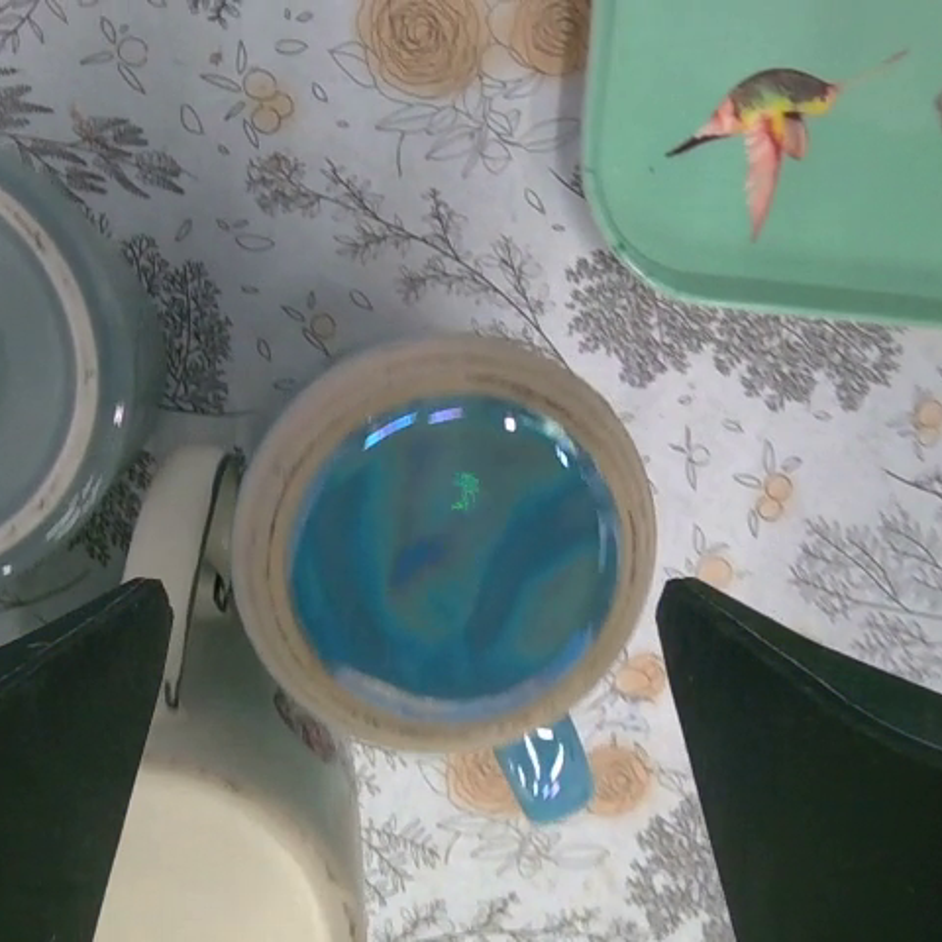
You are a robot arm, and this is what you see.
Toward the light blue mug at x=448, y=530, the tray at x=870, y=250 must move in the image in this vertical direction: down.
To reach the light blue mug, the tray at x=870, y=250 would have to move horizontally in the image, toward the left.
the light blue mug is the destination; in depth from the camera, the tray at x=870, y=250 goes closer
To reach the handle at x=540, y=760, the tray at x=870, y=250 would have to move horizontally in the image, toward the left.
